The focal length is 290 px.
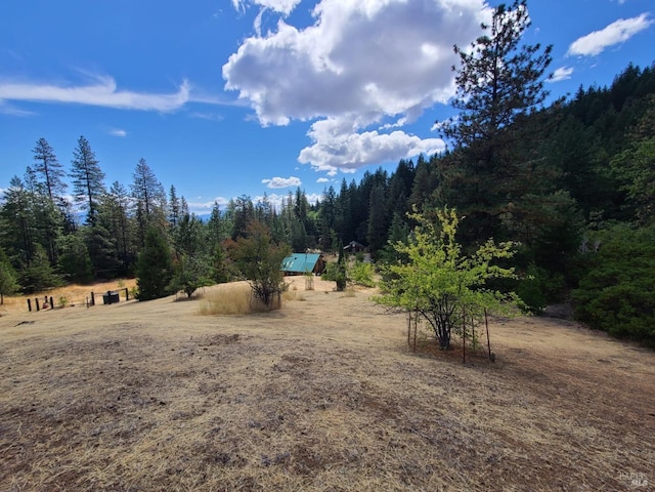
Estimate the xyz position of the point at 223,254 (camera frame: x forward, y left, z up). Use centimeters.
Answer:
(2350, 830, -70)

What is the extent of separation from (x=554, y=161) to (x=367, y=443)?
28.1 metres

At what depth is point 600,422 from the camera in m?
2.57

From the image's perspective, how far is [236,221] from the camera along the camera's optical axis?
6091 cm

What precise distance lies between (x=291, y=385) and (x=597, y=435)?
2.59 metres

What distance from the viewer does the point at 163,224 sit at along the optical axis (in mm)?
40750

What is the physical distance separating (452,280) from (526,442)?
2.25 metres

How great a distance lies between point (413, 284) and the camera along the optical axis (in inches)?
171

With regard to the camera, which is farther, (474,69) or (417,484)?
(474,69)

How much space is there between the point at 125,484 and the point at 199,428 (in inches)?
21.7

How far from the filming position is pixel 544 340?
20.2 ft

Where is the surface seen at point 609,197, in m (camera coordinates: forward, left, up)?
(23.30, -22.34, 3.85)

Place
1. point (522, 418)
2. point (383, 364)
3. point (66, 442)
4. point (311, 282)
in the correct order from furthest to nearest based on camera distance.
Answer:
point (311, 282) > point (383, 364) > point (522, 418) > point (66, 442)

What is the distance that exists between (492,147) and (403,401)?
11.6 meters

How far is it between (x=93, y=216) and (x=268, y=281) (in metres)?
39.2

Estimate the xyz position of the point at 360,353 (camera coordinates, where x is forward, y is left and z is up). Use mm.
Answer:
(4188, -474, -1523)

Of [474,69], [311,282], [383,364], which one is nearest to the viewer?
[383,364]

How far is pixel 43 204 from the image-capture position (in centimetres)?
3291

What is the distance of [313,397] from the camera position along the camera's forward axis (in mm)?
2719

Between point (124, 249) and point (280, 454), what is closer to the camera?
point (280, 454)

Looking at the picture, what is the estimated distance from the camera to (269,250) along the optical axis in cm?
910

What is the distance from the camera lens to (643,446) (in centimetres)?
224

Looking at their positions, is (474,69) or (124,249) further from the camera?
(124,249)
